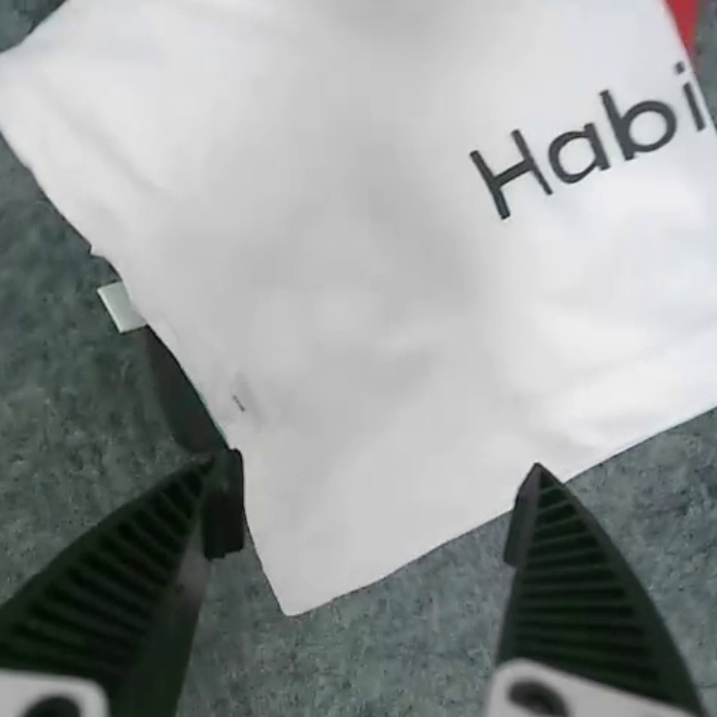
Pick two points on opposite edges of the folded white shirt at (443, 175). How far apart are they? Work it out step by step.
Physical size ≈ 14.5 cm
Opposite edges: (150, 326), (685, 52)
Size in pixels = sqrt((685 - 150)^2 + (326 - 52)^2) = 601 px
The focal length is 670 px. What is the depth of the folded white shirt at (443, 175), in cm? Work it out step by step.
Depth = focal length * physical size / size in pixels = 670 * 14.5 / 601 = 16.2 cm
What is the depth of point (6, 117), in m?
0.16
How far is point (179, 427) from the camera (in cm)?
21.5
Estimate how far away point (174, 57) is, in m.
0.16
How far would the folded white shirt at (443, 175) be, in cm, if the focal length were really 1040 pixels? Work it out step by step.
Depth = focal length * physical size / size in pixels = 1040 * 14.5 / 601 = 25.1 cm
